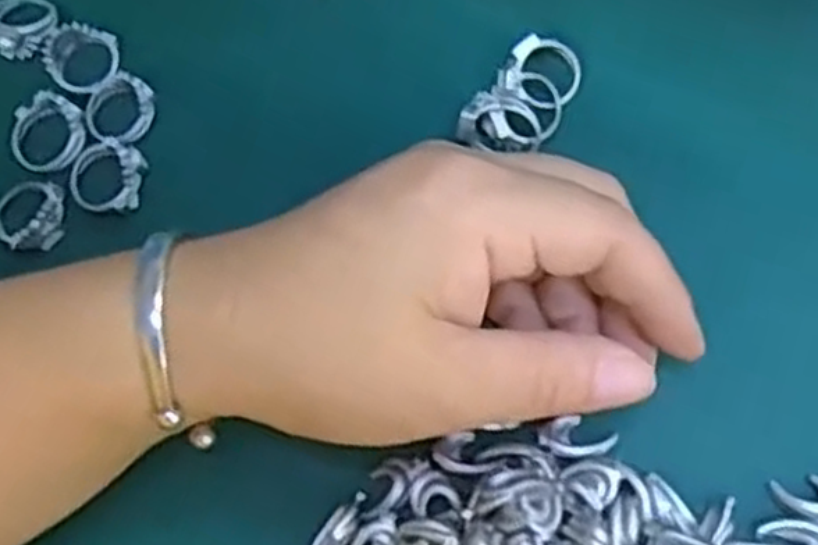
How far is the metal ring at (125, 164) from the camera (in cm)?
30.0
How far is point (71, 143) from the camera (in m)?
0.300
